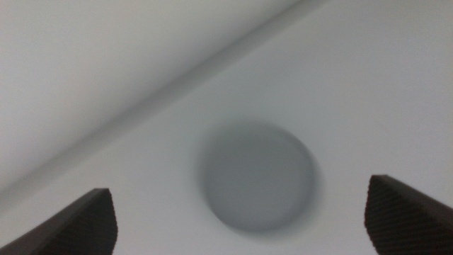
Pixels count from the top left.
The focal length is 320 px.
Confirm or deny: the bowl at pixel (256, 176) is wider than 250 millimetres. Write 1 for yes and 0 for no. 0
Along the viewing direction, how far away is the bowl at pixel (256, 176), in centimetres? 53.6
